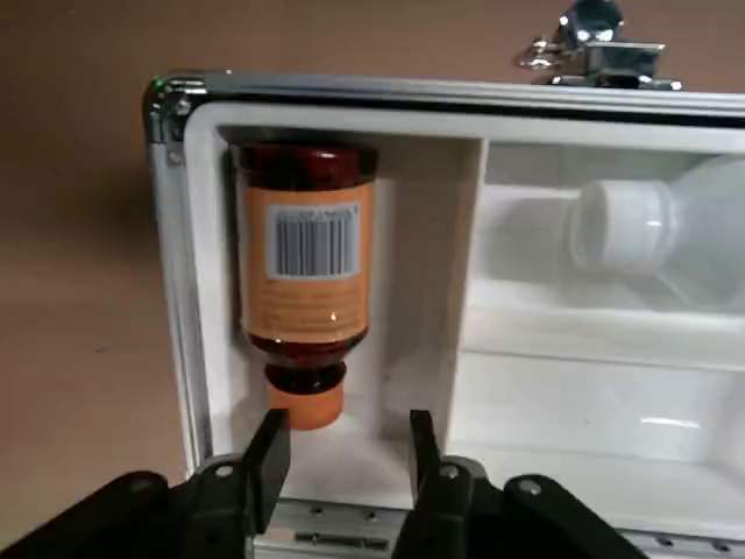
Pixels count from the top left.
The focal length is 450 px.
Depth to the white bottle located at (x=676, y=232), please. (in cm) 12.8 cm
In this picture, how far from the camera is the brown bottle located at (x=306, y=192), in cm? 12.6 cm
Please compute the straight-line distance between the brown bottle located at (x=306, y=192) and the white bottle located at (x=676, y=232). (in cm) 10.6 cm
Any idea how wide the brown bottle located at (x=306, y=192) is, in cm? 4.0 cm
